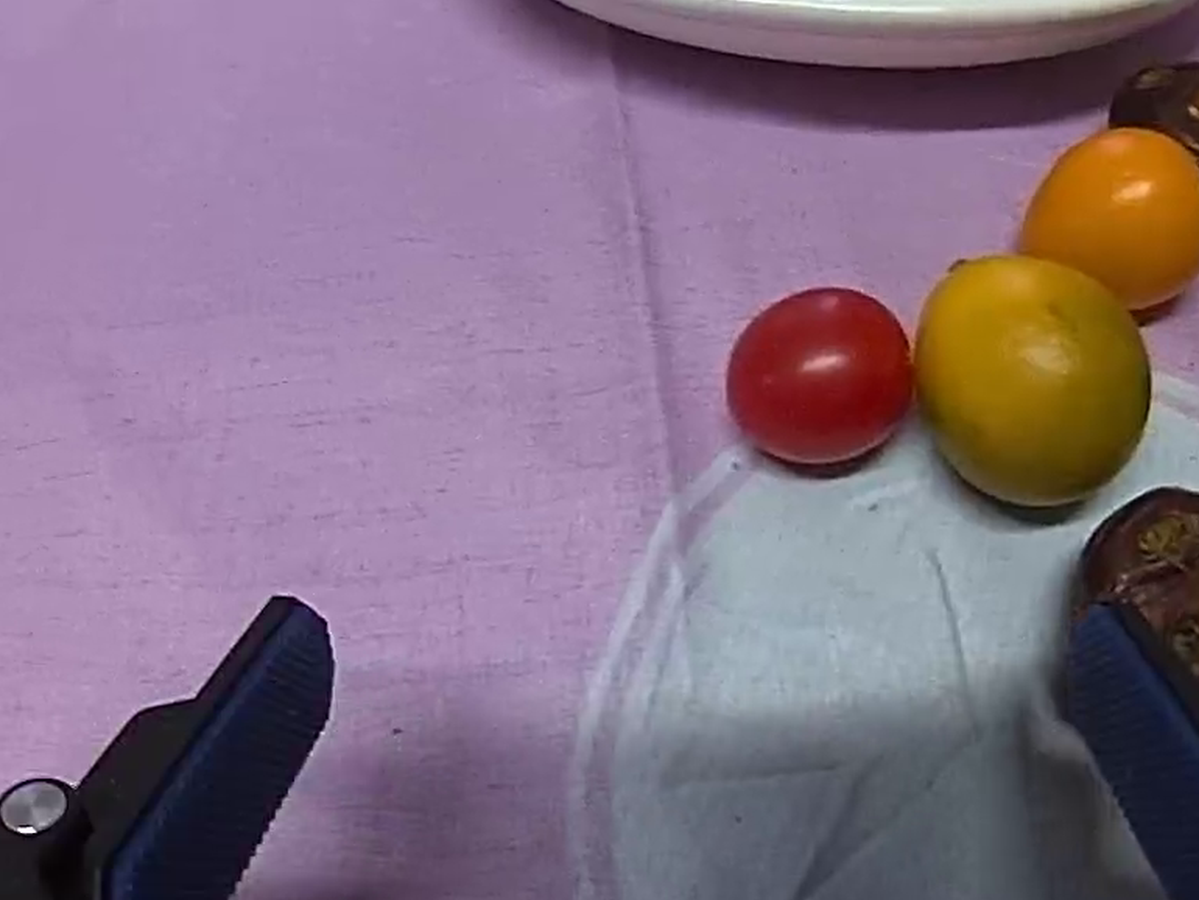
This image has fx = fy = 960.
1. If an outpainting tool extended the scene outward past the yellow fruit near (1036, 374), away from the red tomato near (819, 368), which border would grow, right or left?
right
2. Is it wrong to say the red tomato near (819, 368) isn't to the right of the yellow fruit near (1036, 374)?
no
